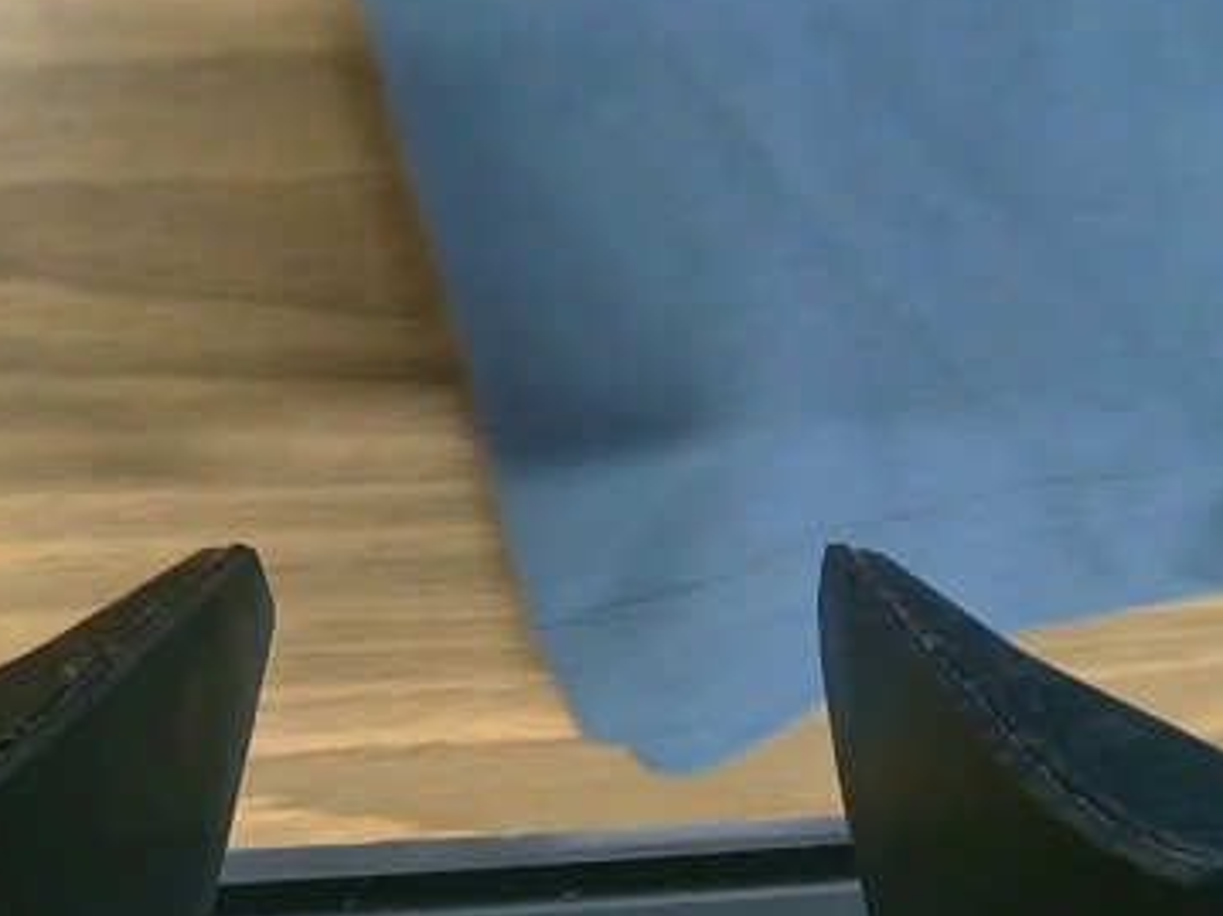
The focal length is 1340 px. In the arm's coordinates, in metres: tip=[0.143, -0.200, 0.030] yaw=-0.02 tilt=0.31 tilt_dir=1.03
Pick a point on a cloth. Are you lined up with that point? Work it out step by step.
Cloth: at (1033, 73)
Where the gripper would land: (516, 452)
Offset right in the image ≈ 0.059 m
Offset up in the image ≈ 0.047 m
Image right, in the arm's axes = (cos(yaw), sin(yaw)) = (cos(-0.02), sin(-0.02)) = (1.000, -0.020)
Image up, in the arm's axes = (-sin(yaw), cos(yaw)) = (0.020, 1.000)
Move = offset right × image right + offset up × image up = 0.059 × (1.000, -0.020) + 0.047 × (0.020, 1.000) = (0.060, 0.046) m
Goal = tip + move = (0.143, -0.200) + (0.060, 0.046) = (0.203, -0.154) m
Length of the move = √(0.060² + 0.046²) = 0.076 m
Lined up (within 0.02 m)? 0.076 ≥ 0.02, so no
